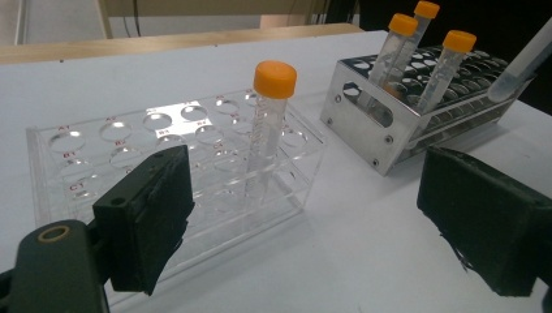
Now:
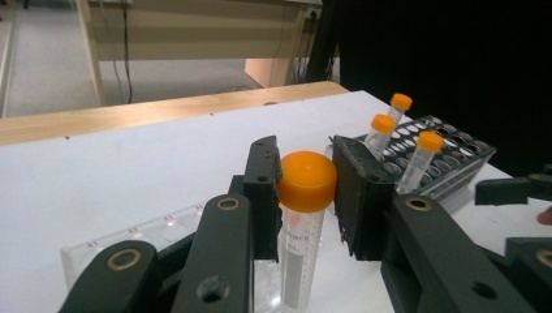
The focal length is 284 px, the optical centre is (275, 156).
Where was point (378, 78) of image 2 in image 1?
hidden
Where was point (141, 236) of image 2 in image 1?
[120, 125]
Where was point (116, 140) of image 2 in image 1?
[112, 64]
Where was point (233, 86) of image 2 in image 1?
hidden
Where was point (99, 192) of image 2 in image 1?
[92, 109]
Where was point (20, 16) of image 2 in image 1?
out of view
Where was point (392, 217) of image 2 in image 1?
on the gripper
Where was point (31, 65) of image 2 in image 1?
[45, 26]
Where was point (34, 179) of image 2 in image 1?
[24, 95]
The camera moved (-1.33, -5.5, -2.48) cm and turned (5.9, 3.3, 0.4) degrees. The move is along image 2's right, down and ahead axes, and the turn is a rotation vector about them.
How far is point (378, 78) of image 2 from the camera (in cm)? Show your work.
In image 1: hidden, so can't triangulate
Depth ≈ 136.6 cm
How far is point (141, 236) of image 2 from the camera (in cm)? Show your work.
In image 1: (120, 125)
Lens distortion: small
Without the rotation = (120, 125) rotated by (-5.9, -3.3, -0.4) degrees = (99, 155)
Shift in y = 155 - 236 = -81 px
Pixels from centre = 155 - 156 = -1 px
Depth = (focal length · move down - pixels from centre · move ahead) / shift = (284 · (-5.5) - (-1) · (-2.48)) / (-81) = (-1562 - 2.48) / (-81) = -1564.48 / (-81) = 19.3 cm
